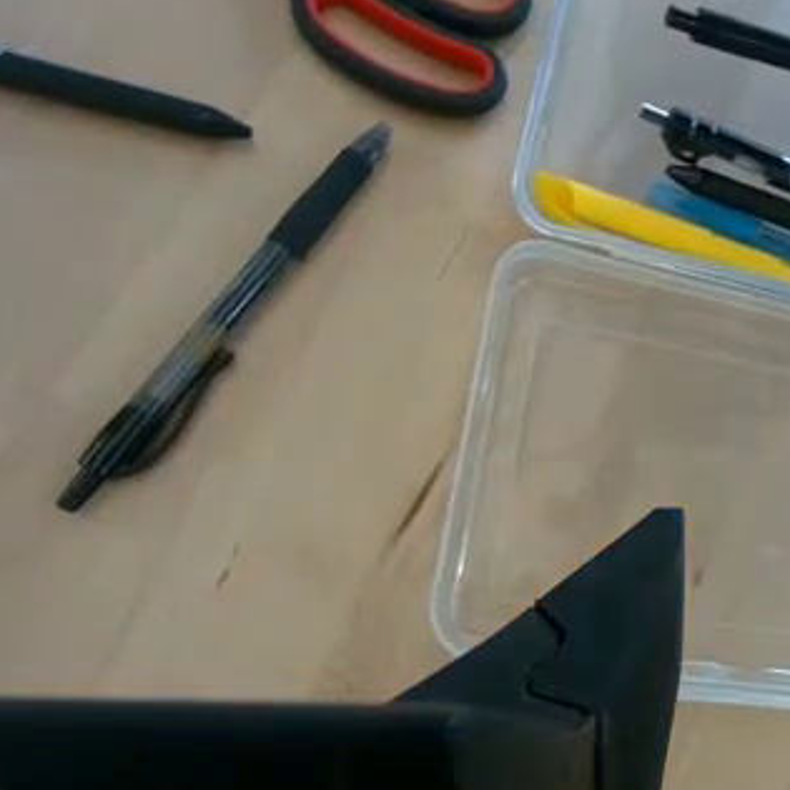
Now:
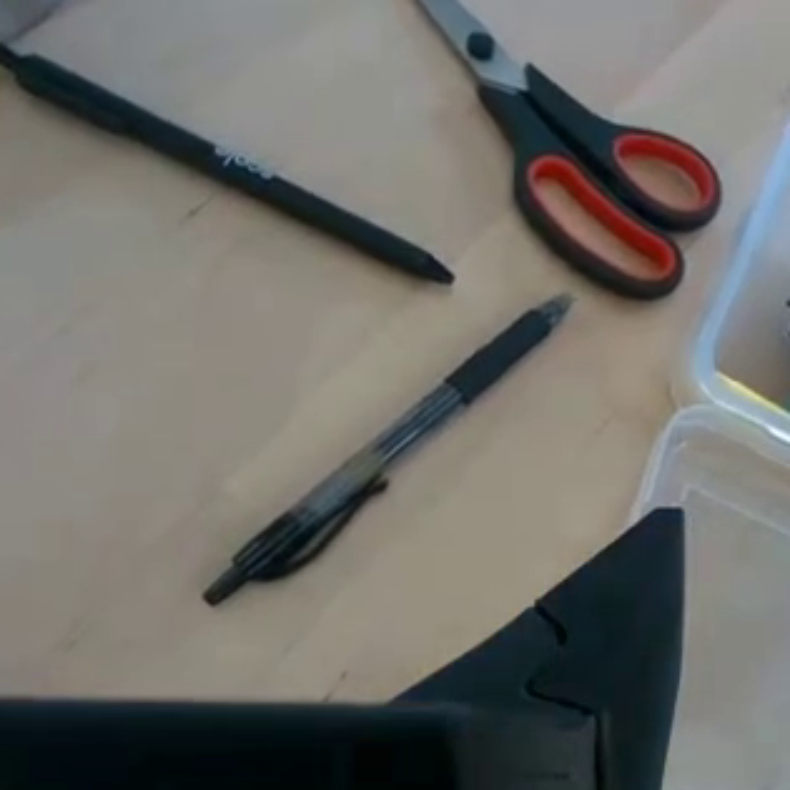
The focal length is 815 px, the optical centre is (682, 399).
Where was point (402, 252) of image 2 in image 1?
[188, 115]
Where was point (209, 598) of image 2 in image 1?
[65, 505]
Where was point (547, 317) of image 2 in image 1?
[366, 154]
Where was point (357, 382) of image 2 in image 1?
[172, 259]
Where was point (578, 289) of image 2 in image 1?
[393, 117]
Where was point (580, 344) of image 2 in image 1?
[411, 173]
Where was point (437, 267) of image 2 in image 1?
[231, 123]
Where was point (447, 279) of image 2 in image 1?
[246, 134]
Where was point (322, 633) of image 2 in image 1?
[201, 514]
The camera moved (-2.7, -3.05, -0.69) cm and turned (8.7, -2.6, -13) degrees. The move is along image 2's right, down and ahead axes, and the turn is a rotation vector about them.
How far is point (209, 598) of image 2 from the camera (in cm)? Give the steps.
Same point in image 1: (65, 505)
Lens distortion: too large to triangulate
Depth by eye ≈ 21.6 cm
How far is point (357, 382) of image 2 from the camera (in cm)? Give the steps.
Same point in image 1: (172, 259)
Lens distortion: small
Without the rotation = (172, 259) rotated by (-8.7, 2.6, 13) degrees = (261, 284)
Shift in y = 284 − 382 = -98 px
Pixels from centre = 284 − 399 = -115 px
Depth = (focal length × move down − pixels from centre × move ahead) / shift = (815 × (-3.05) − (-115) × (-0.69)) / (-98) = (-2485.75 − 79.35) / (-98) = -2565.1 / (-98) = 26.2 cm
